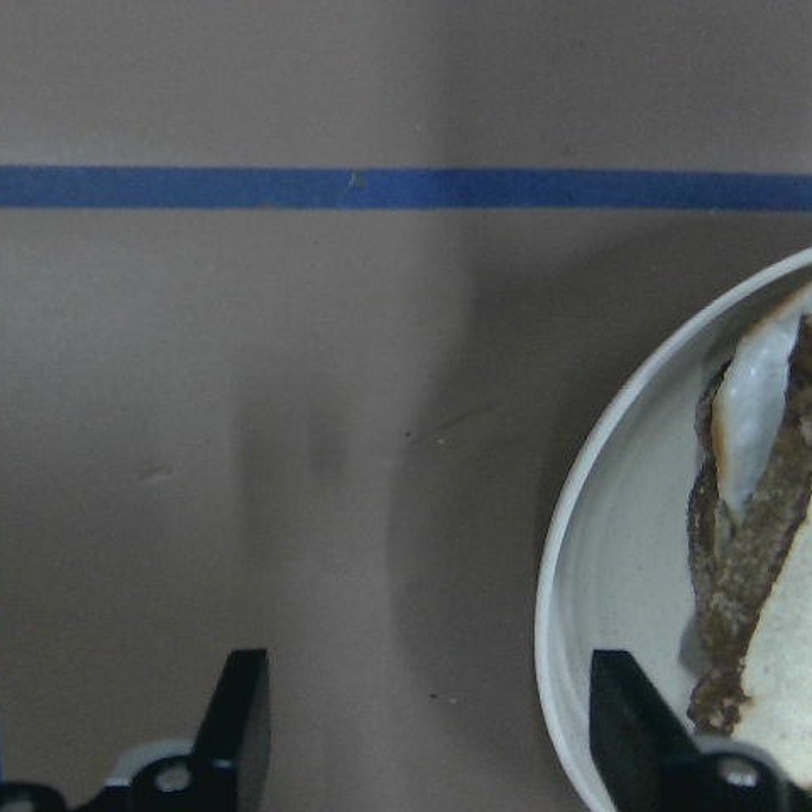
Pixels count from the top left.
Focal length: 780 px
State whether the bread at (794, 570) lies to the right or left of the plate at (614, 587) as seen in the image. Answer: Right
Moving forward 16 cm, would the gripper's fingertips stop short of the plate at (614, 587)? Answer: No
